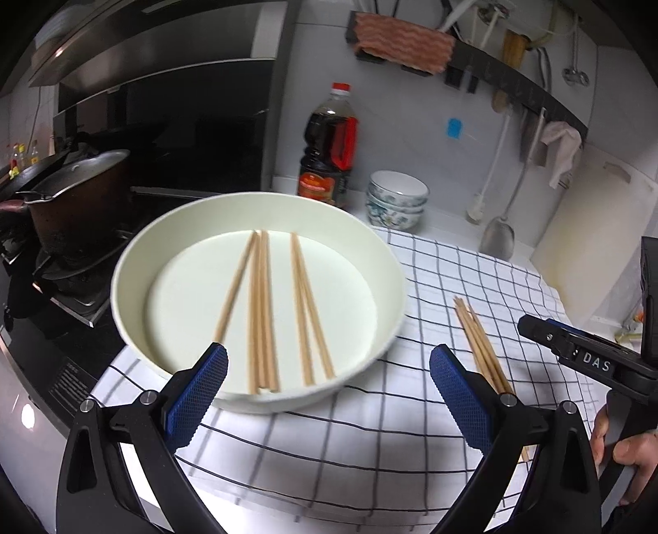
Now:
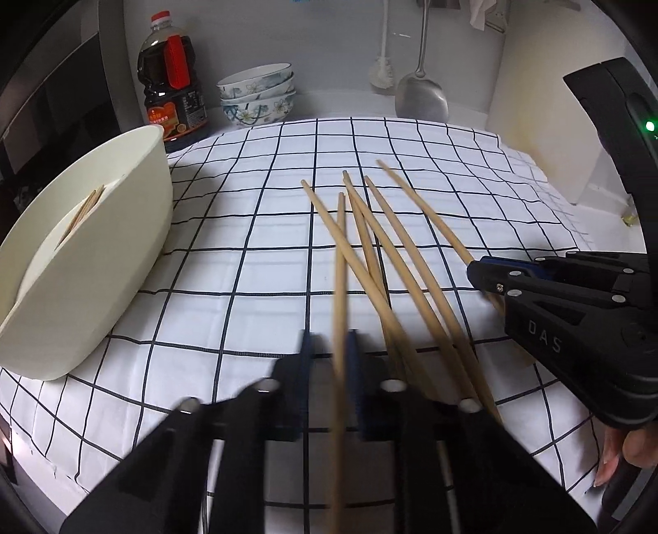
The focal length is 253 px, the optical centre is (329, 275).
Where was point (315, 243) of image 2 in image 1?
[456, 347]
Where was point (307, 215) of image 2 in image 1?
[447, 327]
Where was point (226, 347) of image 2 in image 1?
[427, 398]
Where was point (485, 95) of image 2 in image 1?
[537, 234]
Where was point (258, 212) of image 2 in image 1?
[421, 318]
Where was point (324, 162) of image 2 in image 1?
[446, 285]
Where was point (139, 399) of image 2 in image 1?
[377, 427]
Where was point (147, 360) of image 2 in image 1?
[380, 403]
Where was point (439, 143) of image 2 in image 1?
[506, 280]
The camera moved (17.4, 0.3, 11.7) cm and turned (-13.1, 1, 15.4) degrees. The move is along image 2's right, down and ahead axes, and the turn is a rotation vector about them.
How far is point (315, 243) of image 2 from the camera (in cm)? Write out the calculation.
Match in image 1: (456, 347)
Lens distortion: too large to triangulate
Depth by eye ≈ 17.5 cm
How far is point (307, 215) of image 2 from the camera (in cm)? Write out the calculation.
Match in image 1: (447, 327)
Lens distortion: too large to triangulate
Depth by eye ≈ 19.6 cm
